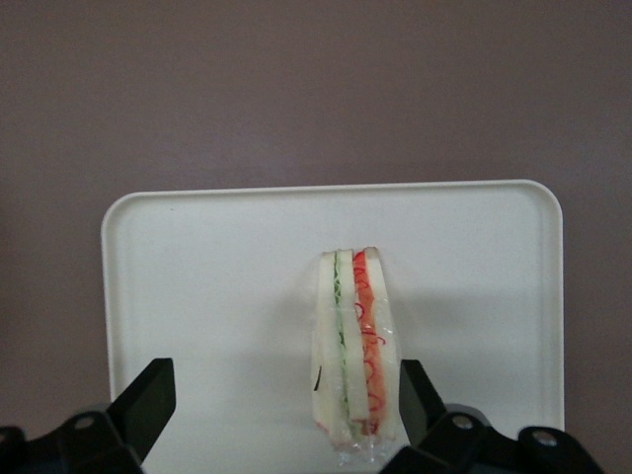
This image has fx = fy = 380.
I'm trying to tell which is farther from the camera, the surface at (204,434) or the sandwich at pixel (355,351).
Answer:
the surface at (204,434)
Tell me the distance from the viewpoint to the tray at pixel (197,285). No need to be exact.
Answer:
32 cm
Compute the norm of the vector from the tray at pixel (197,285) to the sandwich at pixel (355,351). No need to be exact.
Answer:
15 cm
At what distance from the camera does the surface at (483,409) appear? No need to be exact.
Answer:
33 cm
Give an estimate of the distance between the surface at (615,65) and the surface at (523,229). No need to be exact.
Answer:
16 cm
